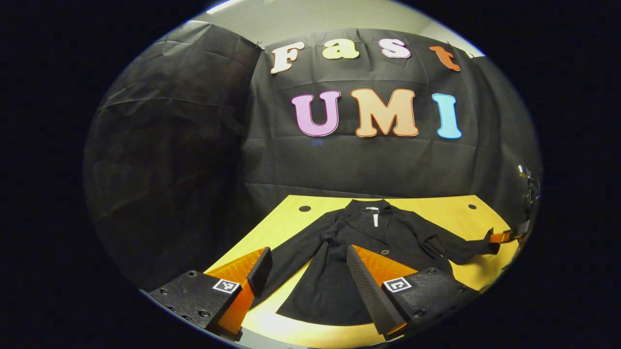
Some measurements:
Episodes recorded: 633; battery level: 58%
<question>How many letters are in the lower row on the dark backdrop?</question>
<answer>There are three letters in the lower row.</answer>
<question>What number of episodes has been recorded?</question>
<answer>A total of 633 episodes have been recorded.</answer>
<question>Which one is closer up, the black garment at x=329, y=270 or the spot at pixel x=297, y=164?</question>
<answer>black garment at x=329, y=270</answer>
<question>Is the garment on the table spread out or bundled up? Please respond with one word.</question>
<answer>Spread</answer>
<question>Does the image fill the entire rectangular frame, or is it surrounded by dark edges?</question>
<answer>The image is a rounded fisheye view surrounded by dark edges.</answer>
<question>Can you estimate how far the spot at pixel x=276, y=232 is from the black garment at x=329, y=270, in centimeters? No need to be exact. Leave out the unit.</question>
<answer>24</answer>
